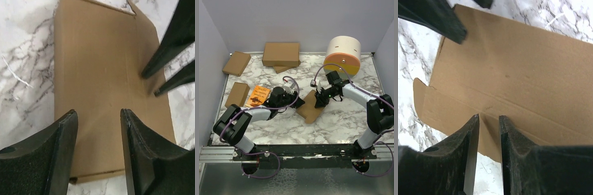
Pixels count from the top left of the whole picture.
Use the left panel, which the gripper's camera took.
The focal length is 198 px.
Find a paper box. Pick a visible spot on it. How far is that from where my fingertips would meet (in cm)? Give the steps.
Where the fingertips would meet: pixel (99, 113), depth ≈ 14.9 cm
Paper box: pixel (97, 81), depth ≈ 19.0 cm
Forward = object depth − fingertip depth = 19.0 − 14.9 = 4.1 cm
Right of the fingertips ≈ -0.4 cm
Down from the fingertips ≈ -2.6 cm
Distance = √(forward² + right² + down²) = √(4.1² + (-0.4)² + (-2.6)²) = 4.9 cm
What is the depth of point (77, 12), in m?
0.20
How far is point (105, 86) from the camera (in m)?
0.19
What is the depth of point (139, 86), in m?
0.22
